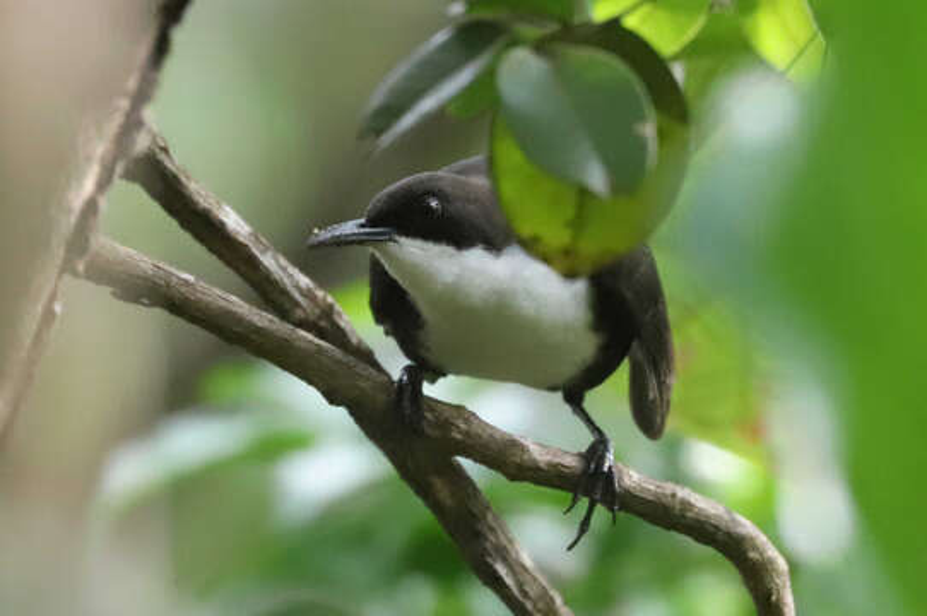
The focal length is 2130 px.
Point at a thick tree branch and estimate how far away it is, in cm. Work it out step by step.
Position in the image: (242, 247)
Edges: (139, 154), (375, 365)
Span in pixels = sqrt((375 - 139)^2 + (365 - 154)^2) = 317 px
True span: about 8.6 cm
Distance = focal length * true span / span in pixels = 2130 * 8.6 / 317 = 57.8 cm
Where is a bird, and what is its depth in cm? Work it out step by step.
Position in the image: (508, 310)
Edges: (365, 214), (666, 416)
Span in pixels = sqrt((666 - 365)^2 + (416 - 214)^2) = 362 px
True span: about 11.3 cm
Distance = focal length * true span / span in pixels = 2130 * 11.3 / 362 = 66.5 cm
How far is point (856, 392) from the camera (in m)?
0.312
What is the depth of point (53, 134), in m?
0.376
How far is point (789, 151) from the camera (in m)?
0.320
